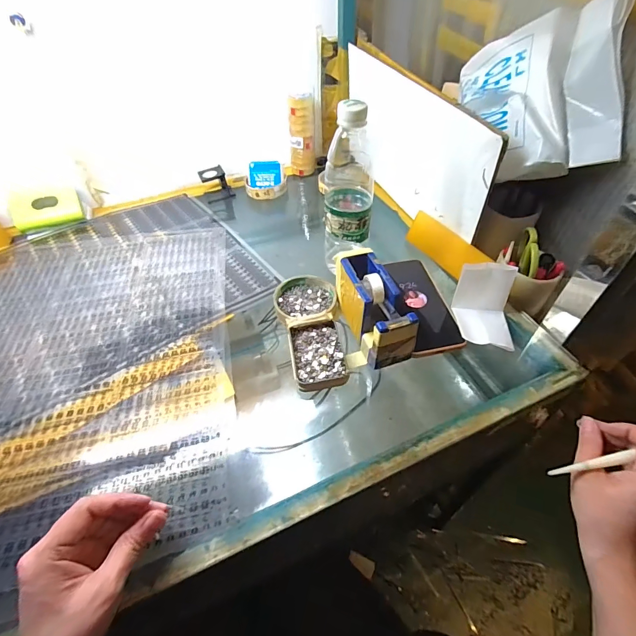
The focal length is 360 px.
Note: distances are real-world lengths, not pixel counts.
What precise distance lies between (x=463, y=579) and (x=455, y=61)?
119.1 cm

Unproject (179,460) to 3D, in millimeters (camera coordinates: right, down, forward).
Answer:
(-132, 136, 352)

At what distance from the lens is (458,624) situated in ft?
2.90

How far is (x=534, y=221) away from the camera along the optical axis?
50.7 centimetres

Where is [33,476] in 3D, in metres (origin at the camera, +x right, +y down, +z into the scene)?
(-0.269, 0.150, 0.352)

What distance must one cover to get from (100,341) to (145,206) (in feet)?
1.07

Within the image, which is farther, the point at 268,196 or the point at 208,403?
the point at 268,196

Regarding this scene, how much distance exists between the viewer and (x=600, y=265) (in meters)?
0.36

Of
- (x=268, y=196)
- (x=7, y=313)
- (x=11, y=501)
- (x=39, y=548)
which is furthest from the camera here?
(x=268, y=196)

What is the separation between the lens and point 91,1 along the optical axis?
26.08 inches

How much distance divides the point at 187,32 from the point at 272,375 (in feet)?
2.61

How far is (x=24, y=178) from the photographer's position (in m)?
0.71

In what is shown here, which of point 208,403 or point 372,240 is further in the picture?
point 372,240

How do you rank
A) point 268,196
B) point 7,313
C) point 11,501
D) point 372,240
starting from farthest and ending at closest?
point 372,240
point 268,196
point 7,313
point 11,501

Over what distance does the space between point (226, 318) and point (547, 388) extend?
1.303 feet

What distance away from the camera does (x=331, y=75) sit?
2.298 feet

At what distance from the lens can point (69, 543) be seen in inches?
10.35

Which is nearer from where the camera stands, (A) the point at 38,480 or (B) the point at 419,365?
(A) the point at 38,480

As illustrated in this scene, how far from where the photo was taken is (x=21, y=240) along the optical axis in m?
0.62

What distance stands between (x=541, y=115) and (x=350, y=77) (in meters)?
0.41

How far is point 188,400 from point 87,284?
28.0 centimetres

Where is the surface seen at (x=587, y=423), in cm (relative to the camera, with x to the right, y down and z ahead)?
(27.6, 10.7, 35.7)

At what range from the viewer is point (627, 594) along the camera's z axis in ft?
0.92
